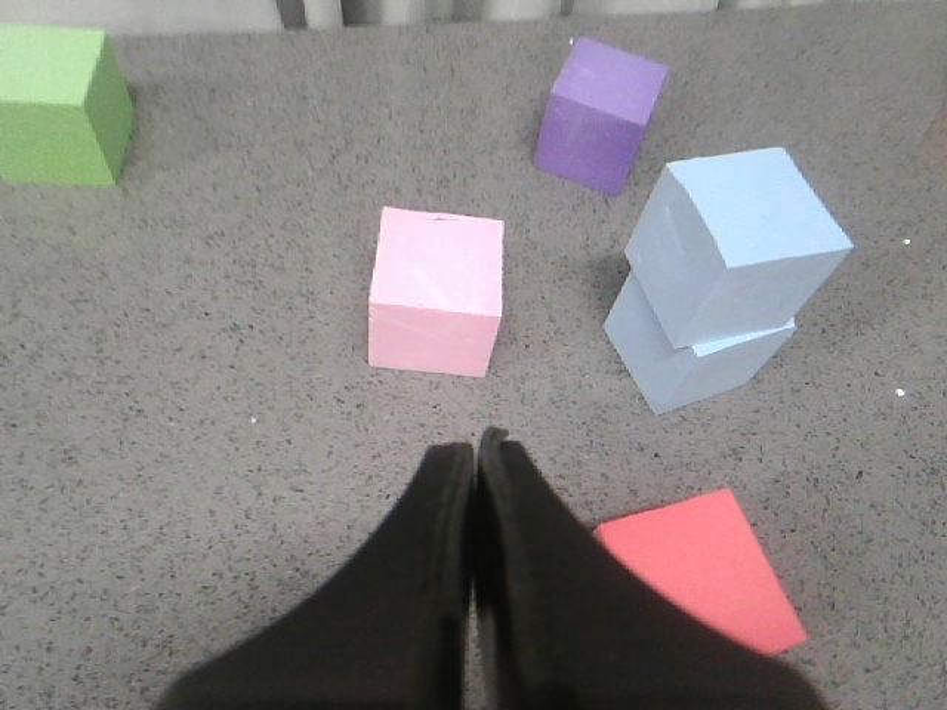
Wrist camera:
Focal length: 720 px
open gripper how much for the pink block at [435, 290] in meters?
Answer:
0.060 m
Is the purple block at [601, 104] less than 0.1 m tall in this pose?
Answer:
Yes
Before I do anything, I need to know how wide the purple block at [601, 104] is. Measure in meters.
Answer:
0.059 m
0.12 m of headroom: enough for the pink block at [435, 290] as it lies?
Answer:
Yes
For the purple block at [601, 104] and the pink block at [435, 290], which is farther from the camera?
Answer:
The purple block
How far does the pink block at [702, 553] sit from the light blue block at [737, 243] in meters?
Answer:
0.123 m
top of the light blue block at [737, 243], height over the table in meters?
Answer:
0.123 m
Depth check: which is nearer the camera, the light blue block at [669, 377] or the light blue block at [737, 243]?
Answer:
The light blue block at [737, 243]
